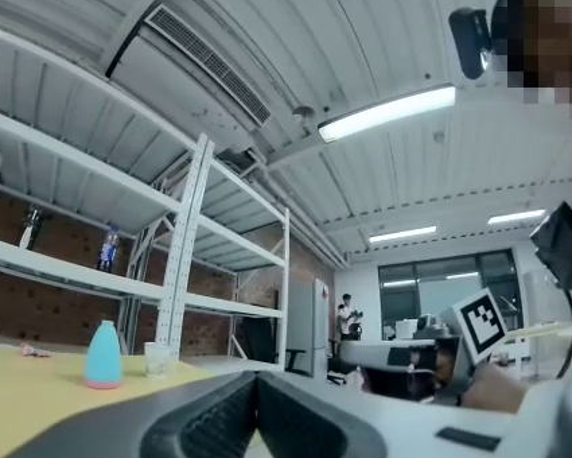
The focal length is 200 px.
> Is the spot at pixel (202, 173) set back farther from the camera than the container located at (101, 354)? Return a boolean.
True
> In this image, which is closer: the spot at pixel (403, 228) or the spot at pixel (432, 210)?
spot at pixel (432, 210)
> Estimate, in the real 3D scene, the distance from the container located at (101, 354) to the spot at pixel (403, 228). Measure in m.
4.63
